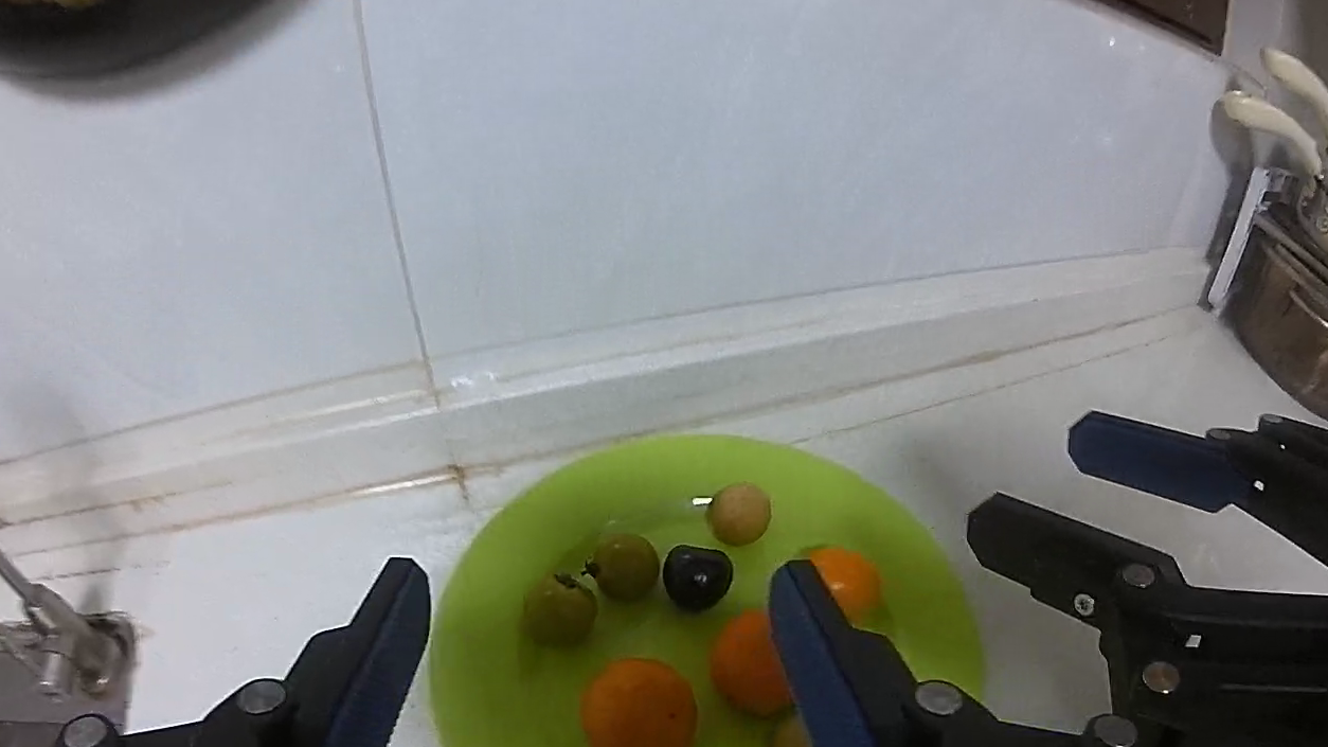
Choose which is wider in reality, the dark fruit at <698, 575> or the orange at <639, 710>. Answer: The orange.
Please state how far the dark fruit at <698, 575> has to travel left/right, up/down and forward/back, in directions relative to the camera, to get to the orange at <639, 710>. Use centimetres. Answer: 2.6 cm left / 3.1 cm down / 5.4 cm back.
